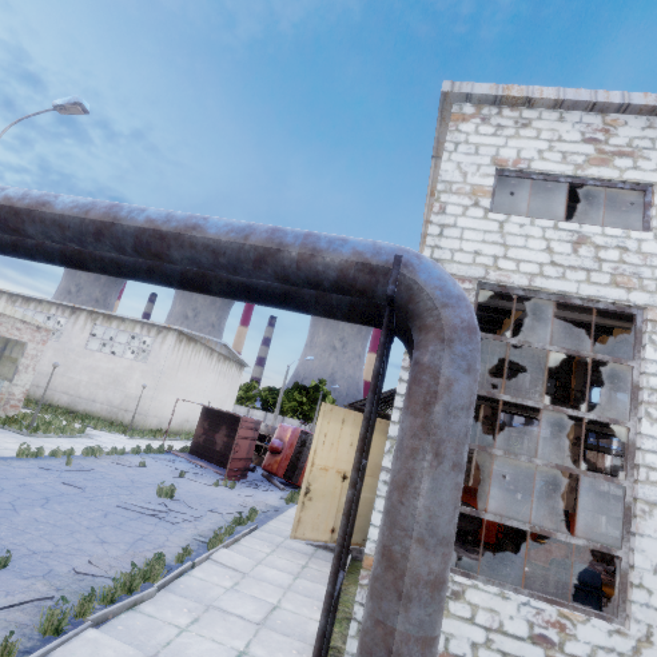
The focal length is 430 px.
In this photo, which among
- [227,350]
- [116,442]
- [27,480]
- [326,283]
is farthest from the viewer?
[227,350]

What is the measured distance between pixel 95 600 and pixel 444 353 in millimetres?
7243

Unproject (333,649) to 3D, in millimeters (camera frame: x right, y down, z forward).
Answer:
(65, 5504, 7511)

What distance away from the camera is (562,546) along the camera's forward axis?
16.6 m

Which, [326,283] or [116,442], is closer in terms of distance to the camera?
[326,283]

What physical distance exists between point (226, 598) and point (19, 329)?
18.9 metres

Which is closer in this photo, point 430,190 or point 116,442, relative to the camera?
point 430,190

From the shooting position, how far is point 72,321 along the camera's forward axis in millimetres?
33741

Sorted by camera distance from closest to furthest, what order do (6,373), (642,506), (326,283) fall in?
(326,283) → (642,506) → (6,373)

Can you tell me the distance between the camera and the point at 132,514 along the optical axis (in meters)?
11.9

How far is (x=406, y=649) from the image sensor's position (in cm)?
311

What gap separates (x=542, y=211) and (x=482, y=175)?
5.41m

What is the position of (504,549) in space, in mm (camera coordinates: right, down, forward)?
(7155, 9019, 17995)

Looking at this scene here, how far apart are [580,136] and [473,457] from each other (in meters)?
19.4

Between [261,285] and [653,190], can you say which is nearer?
[261,285]

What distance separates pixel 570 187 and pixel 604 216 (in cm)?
146

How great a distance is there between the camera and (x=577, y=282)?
803cm

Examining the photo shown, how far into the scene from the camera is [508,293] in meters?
8.32

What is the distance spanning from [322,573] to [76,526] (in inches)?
240

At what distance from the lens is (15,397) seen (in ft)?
69.6

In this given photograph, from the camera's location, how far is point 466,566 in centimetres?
1046

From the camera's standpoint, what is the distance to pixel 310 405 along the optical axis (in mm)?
67198

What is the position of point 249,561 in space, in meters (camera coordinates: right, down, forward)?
(-1.97, 5.69, 10.59)
